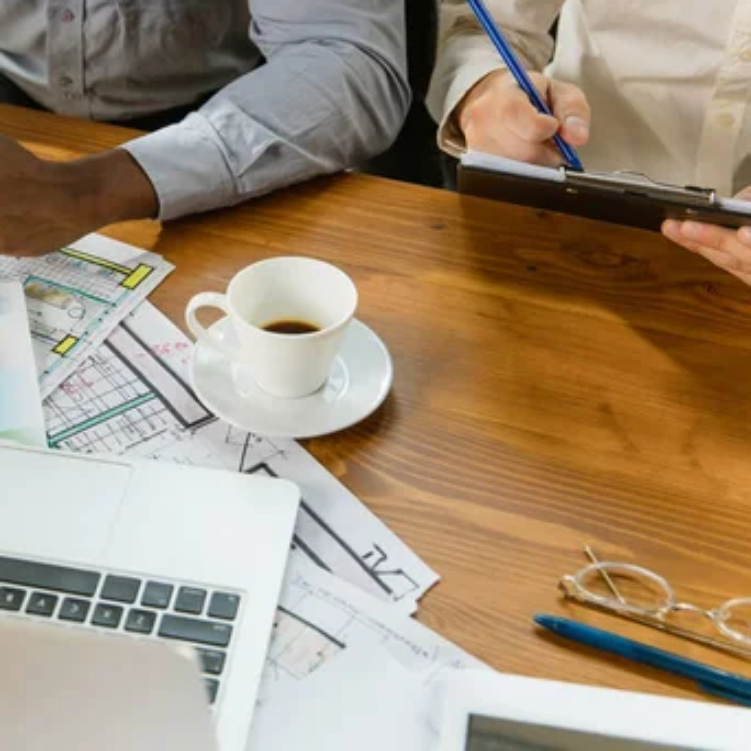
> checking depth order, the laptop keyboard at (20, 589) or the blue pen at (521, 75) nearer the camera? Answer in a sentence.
Looking at the laptop keyboard at (20, 589) and the blue pen at (521, 75), what sits nearer the lens is the laptop keyboard.
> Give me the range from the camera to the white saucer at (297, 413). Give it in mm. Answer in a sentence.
Along the camera's viewing axis, the white saucer at (297, 413) is 1136 mm out.
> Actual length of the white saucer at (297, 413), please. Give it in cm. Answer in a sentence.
The estimate for the length of the white saucer at (297, 413) is 12.5 cm.
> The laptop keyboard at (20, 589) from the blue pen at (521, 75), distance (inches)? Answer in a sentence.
The laptop keyboard at (20, 589) and the blue pen at (521, 75) are 22.7 in apart.
